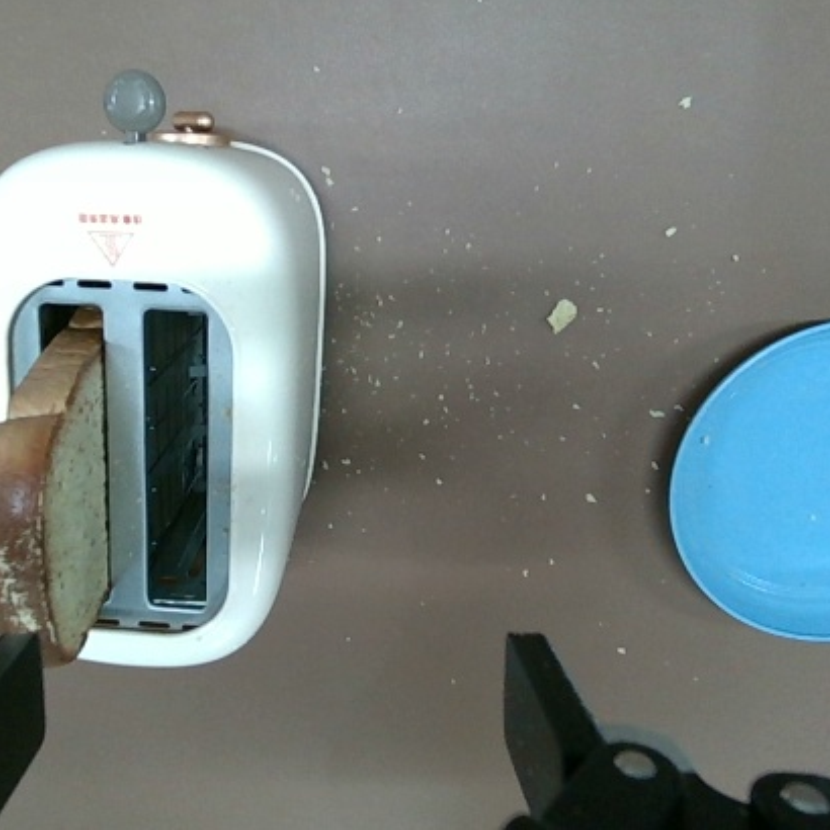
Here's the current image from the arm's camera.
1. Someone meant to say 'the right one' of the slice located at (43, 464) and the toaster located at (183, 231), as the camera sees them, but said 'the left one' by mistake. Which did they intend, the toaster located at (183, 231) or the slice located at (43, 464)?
the toaster
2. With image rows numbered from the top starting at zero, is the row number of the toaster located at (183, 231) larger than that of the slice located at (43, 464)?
no
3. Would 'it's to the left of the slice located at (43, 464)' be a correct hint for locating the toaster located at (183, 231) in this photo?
no
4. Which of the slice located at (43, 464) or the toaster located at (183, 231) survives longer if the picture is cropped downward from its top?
the slice
